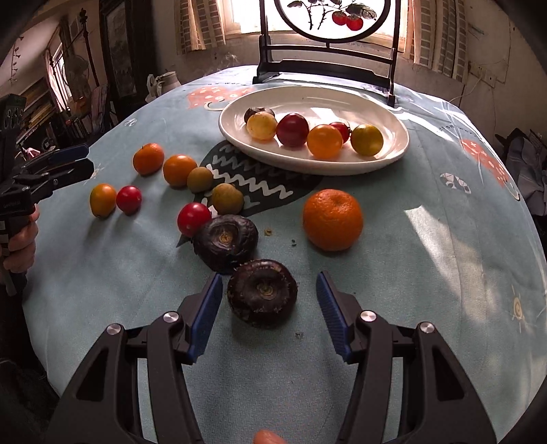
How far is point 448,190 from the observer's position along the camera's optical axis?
0.180 m

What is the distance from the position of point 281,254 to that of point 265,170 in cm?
10.6

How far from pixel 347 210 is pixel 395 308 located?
0.078 m

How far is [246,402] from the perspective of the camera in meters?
0.089

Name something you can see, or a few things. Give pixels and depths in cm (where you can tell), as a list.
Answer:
- white oval plate (393,126): 24.4 cm
- dark water chestnut (262,293)
- red tomato (193,219): 15.4 cm

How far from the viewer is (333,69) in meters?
0.420

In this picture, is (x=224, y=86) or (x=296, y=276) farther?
(x=224, y=86)

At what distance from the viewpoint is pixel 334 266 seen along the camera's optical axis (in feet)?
0.484

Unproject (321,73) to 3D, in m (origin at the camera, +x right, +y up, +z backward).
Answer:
(0.132, 0.393, -0.438)

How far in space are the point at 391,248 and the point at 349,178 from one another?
87 mm

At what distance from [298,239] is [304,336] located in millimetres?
76

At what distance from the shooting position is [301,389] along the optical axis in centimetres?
9.4

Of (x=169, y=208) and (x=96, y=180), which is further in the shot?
(x=96, y=180)

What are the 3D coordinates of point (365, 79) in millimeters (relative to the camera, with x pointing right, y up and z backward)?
(241, 366, -405)

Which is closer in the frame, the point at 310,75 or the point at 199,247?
the point at 199,247

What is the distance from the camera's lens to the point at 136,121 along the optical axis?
13.99 inches

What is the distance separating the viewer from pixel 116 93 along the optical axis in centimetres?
119.3

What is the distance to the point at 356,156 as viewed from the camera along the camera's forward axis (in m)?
0.220
